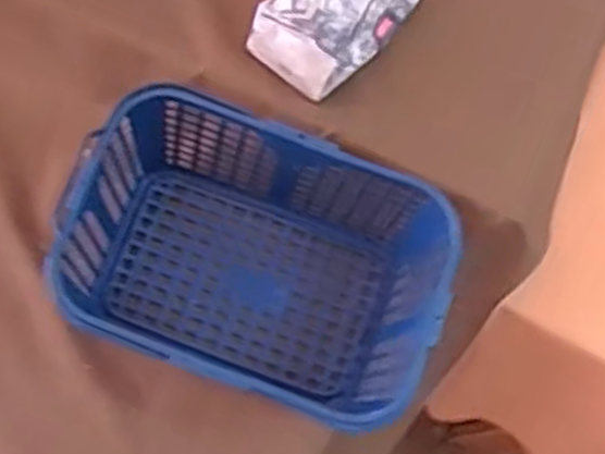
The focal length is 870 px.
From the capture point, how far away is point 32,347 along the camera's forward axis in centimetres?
81.7

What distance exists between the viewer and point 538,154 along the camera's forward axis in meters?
0.927

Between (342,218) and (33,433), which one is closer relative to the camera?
(33,433)

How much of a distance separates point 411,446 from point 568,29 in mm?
863

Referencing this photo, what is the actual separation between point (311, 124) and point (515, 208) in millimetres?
229

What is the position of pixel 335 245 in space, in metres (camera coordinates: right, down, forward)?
(0.032, 0.020, 0.900)

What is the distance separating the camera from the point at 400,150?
2.957ft

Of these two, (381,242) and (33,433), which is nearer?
(33,433)

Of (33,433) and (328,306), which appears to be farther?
(328,306)

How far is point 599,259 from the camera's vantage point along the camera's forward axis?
939 millimetres

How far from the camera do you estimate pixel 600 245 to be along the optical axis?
3.074ft

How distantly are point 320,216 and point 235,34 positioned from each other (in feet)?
0.651

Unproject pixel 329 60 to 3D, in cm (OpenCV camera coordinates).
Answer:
(2.2, -14.9, 80.8)

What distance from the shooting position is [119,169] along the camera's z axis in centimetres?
83.7

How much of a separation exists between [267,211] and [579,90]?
0.338m

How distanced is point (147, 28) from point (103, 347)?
1.060 ft

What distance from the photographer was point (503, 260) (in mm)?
859

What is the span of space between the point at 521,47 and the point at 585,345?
0.315 meters

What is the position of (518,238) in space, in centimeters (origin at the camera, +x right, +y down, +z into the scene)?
(20.2, 1.3, 85.8)

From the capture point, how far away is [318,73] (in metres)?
0.819

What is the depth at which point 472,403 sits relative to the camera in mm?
1135
